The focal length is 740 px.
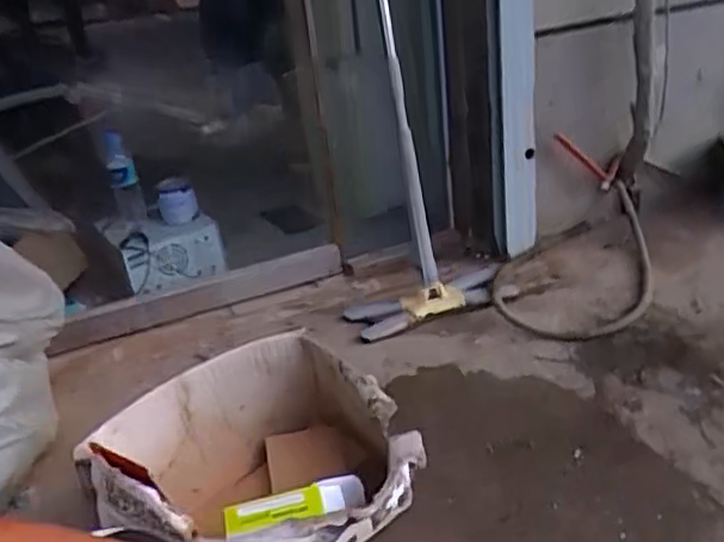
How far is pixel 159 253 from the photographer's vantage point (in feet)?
5.25

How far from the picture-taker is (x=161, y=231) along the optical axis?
5.366 feet

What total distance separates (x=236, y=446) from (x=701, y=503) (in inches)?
25.43

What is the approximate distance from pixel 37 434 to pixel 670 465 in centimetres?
94.9

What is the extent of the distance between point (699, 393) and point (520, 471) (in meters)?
0.31

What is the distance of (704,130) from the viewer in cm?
167.0

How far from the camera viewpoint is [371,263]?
61.51 inches

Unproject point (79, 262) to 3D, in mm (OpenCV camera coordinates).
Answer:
(-602, -18, 1582)

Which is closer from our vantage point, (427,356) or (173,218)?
(427,356)

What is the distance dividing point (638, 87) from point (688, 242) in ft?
1.12

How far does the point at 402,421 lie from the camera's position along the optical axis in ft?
3.83

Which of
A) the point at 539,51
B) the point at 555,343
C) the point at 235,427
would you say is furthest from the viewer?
the point at 539,51

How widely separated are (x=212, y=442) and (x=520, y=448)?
17.82 inches

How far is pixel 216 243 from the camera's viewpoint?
1565 millimetres

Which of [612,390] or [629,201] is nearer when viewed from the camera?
[612,390]

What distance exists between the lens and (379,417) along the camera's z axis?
39.25 inches

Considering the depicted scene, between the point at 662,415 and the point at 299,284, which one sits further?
the point at 299,284

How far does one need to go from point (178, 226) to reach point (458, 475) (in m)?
0.85

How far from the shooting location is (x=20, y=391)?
1.11 metres

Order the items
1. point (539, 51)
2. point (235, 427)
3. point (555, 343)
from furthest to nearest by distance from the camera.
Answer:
point (539, 51)
point (555, 343)
point (235, 427)

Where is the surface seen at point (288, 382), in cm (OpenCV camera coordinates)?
(-10.6, 16.2, 106.3)

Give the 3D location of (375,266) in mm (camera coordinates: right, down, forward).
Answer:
(28, -10, 1555)

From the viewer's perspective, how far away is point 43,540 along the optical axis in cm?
33.2
